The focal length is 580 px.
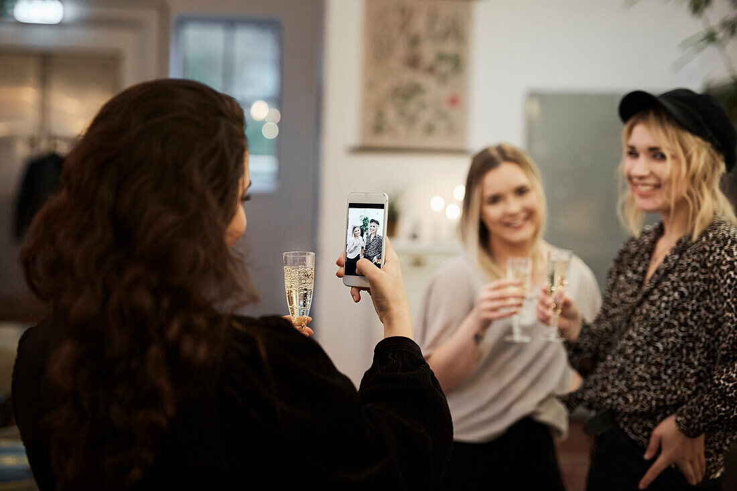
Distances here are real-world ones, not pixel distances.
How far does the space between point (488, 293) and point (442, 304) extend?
7.6 inches

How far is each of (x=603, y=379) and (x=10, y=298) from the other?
5.18m

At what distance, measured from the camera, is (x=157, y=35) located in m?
5.31

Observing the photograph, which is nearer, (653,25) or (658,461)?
(658,461)

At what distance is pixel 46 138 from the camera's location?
5.40 meters

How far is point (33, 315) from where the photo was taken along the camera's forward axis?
0.94 metres

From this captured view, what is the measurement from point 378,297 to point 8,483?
154cm

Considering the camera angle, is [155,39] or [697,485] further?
[155,39]

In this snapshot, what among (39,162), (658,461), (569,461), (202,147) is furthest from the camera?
(39,162)

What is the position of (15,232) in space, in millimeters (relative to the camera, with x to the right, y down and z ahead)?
(-3260, -124, 5379)

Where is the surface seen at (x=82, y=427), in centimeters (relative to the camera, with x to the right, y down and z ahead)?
(-38, 24, 78)

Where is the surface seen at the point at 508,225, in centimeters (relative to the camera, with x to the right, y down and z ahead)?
(45, -6, 189)

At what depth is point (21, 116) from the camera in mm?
5410

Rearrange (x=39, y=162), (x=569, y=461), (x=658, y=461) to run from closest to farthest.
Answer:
1. (x=658, y=461)
2. (x=569, y=461)
3. (x=39, y=162)

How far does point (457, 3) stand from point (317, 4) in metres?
1.76

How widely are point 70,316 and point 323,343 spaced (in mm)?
3290

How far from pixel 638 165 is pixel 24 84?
5.63m

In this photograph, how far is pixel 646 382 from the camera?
1423mm

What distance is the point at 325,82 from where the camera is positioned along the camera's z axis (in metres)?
4.05

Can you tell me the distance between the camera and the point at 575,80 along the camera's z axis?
13.5 ft

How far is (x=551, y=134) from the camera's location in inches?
161

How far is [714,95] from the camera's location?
3154 millimetres

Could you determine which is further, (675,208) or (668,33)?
(668,33)
